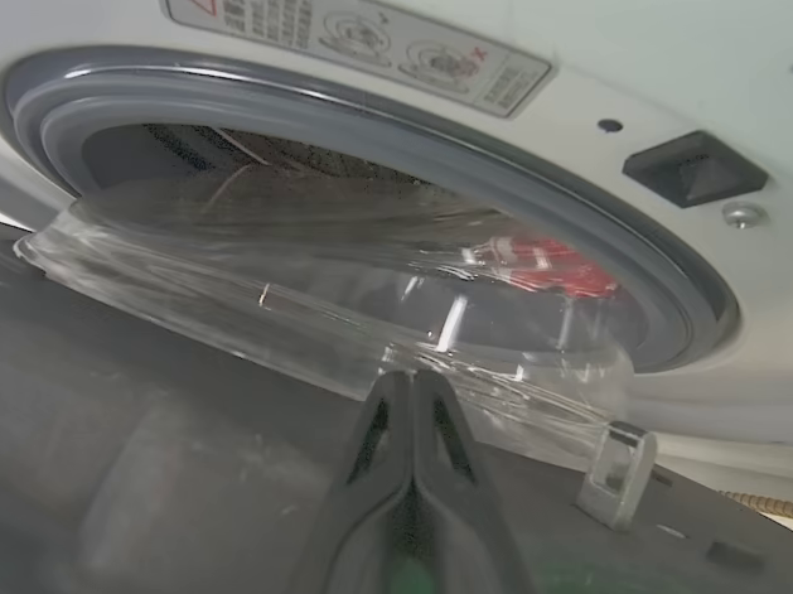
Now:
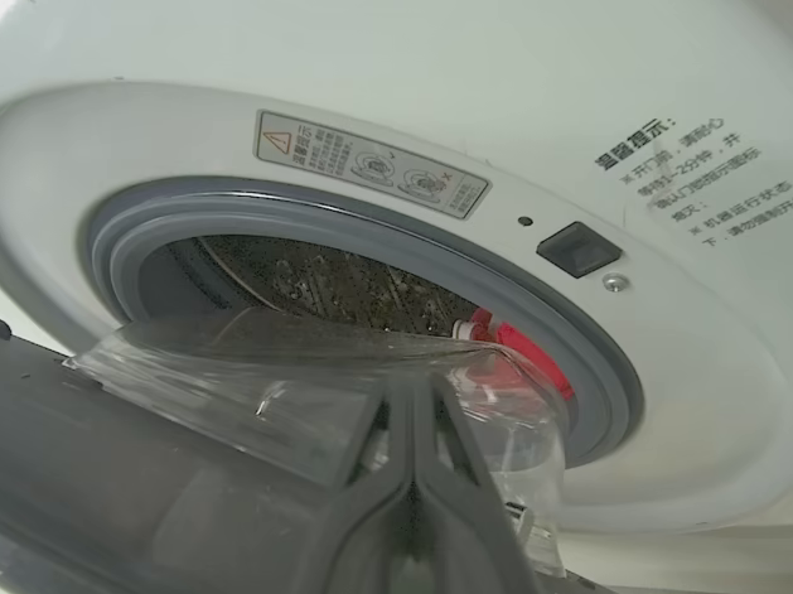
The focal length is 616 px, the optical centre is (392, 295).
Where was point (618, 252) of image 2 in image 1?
[759, 177]
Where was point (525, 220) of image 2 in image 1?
[609, 123]
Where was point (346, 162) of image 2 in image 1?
[309, 28]
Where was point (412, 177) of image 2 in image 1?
[421, 53]
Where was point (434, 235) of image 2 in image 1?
[463, 135]
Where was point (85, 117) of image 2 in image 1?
out of view
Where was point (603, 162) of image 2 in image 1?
out of view
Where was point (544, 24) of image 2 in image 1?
out of view
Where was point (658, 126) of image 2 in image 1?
out of view
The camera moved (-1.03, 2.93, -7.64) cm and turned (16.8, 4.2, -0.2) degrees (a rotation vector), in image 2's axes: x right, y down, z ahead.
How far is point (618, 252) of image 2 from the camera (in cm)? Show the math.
Match in image 1: (759, 177)
Lens distortion: small
Without the rotation = (759, 177) rotated by (-16.8, -4.2, 0.2) degrees = (696, 362)
Shift in y = 362 - 252 = 110 px
Pixels from centre = 362 - 295 = 67 px
Depth = (focal length * move down - pixels from centre * move ahead) / shift = (616 * 2.93 - 67 * (-7.64)) / 110 = (1804.88 - (-511.88)) / 110 = 2316.76 / 110 = 21.1 cm
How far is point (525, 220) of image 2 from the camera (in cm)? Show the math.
Match in image 1: (609, 123)
Lens distortion: small
Without the rotation = (609, 123) rotated by (-16.8, -4.2, 0.2) degrees = (553, 310)
Shift in y = 310 - 220 = 90 px
Pixels from centre = 310 - 295 = 15 px
Depth = (focal length * move down - pixels from centre * move ahead) / shift = (616 * 2.93 - 15 * (-7.64)) / 90 = (1804.88 - (-114.6)) / 90 = 1919.48 / 90 = 21.3 cm
